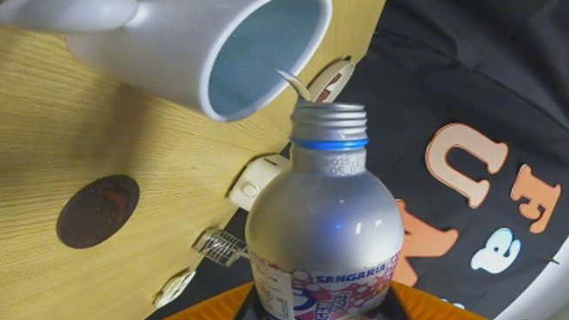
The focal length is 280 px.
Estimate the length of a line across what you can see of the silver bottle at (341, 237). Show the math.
True size ≈ 6.3 cm
Edge pixels: (250, 210), (399, 254)
Size in pixels = √((399 − 250)² + (254 − 210)²) = 155 px
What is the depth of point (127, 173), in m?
0.213
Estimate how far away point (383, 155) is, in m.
0.805
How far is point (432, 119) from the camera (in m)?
0.805
